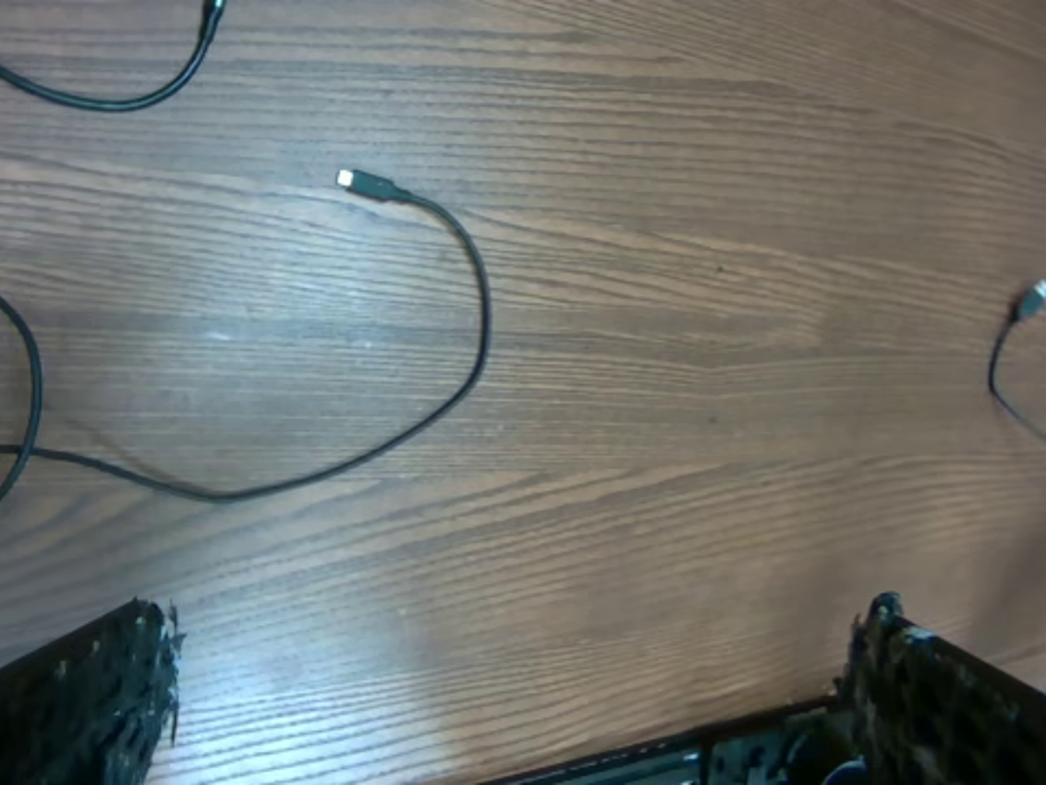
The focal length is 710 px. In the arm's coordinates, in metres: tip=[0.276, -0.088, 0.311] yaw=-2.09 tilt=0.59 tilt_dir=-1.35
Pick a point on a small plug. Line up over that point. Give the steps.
Small plug: pixel (360, 184)
Spot straight below the gripper: (253, 416)
Error right in the picture: about 0.058 m
Error up in the picture: about 0.129 m
Picture right, in the arm's axes = (cos(yaw), sin(yaw)) = (cos(-2.09), sin(-2.09)) = (-0.496, -0.868)
Picture up, in the arm's axes = (-sin(yaw), cos(yaw)) = (0.868, -0.496)
Move = error right * picture right + error up * picture up = 0.058 * (-0.496, -0.868) + 0.129 * (0.868, -0.496) = (0.083, -0.114) m
New position = tip + move = (0.276, -0.088) + (0.083, -0.114) = (0.359, -0.202) m
Distance to move = sqrt(0.083^2 + (-0.114)^2) = 0.141 m
Lined up already (within 0.02 m)? 0.141 >= 0.02, so no
